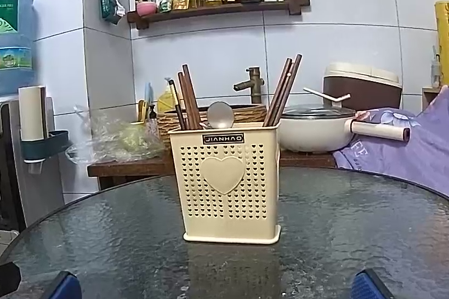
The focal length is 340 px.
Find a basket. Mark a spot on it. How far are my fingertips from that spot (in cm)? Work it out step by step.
Where the fingertips would meet: pixel (217, 267), depth ≈ 12.9 cm
Basket: pixel (225, 171), depth ≈ 42.8 cm
Ahead = object depth - fingertip depth = 42.8 - 12.9 = 29.9 cm
Right of the fingertips ≈ 1.3 cm
Down from the fingertips ≈ -4.1 cm
Distance = √(ahead² + right² + down²) = √(29.9² + 1.3² + (-4.1)²) = 30.2 cm
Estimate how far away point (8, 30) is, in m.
0.884
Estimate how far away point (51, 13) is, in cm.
103.3
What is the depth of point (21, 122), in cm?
91.9
